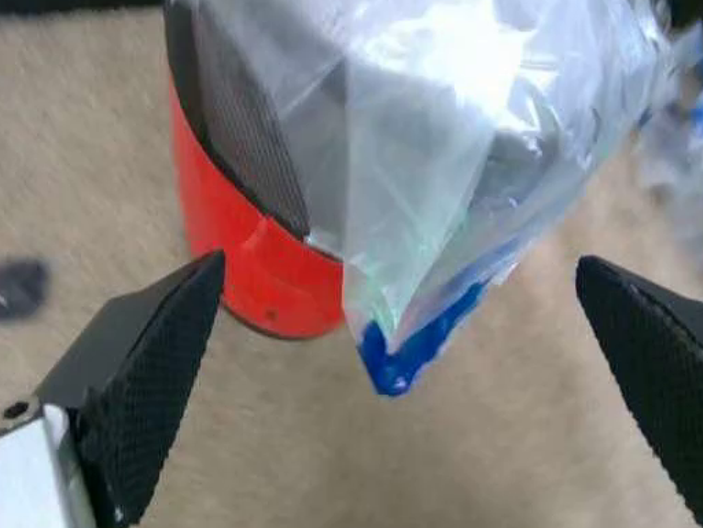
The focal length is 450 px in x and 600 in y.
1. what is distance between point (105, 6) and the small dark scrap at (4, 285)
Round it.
27 centimetres
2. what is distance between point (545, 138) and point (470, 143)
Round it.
3 centimetres
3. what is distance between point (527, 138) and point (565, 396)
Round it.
59 centimetres
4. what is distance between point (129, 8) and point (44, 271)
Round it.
27 centimetres
